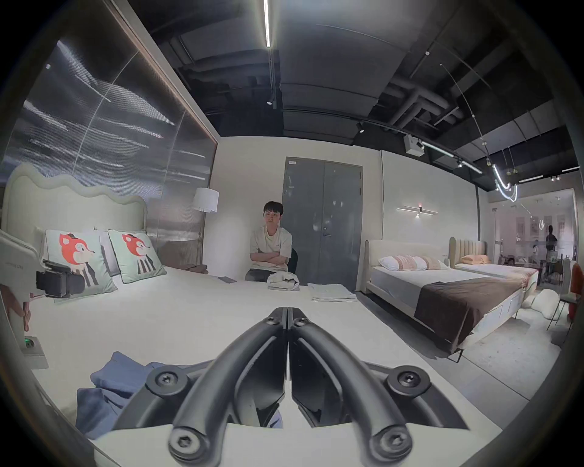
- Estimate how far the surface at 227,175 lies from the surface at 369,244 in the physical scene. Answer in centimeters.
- Approximately 276.4 cm.
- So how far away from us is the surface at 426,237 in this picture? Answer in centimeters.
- It's about 289.6 cm away.
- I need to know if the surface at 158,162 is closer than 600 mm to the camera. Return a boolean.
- False
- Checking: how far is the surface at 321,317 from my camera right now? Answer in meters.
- It's roughly 0.755 m from the lens.
